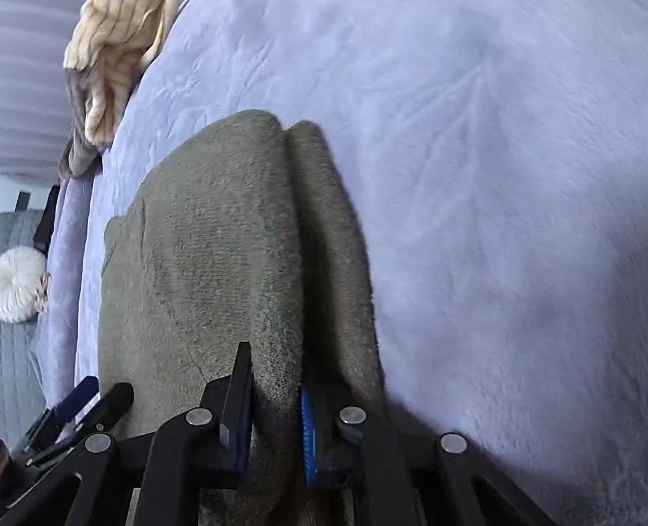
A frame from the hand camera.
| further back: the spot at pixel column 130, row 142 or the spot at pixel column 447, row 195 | spot at pixel column 130, row 142 |
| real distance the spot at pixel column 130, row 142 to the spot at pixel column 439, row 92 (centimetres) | 30.4 |
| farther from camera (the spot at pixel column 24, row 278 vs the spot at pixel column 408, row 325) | spot at pixel column 24, row 278 |
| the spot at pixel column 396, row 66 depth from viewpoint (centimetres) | 9.4 |
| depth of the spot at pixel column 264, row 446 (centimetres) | 8.7 |
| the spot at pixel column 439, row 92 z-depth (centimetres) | 8.4 |
